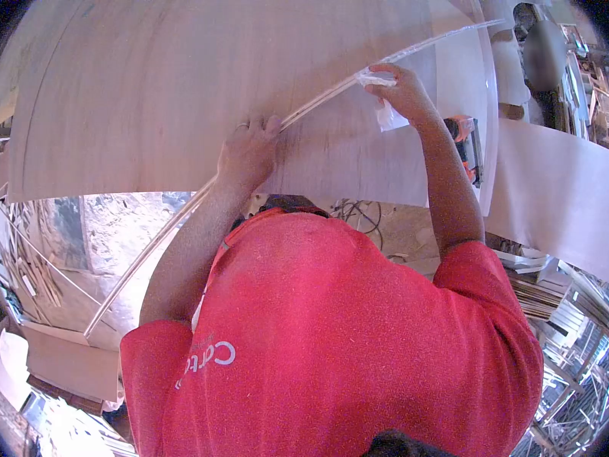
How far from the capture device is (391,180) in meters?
0.512

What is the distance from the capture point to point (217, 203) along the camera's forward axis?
0.320 m

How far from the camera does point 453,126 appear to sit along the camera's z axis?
0.453 meters

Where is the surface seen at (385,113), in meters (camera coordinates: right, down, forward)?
(0.151, -0.214, 0.378)

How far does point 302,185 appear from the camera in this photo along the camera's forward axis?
1.510 ft

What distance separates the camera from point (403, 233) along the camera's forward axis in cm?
178.9

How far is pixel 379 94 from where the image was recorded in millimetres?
362

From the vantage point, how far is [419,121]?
1.072 feet

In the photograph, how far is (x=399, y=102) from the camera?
341mm

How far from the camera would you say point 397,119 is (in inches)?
14.66
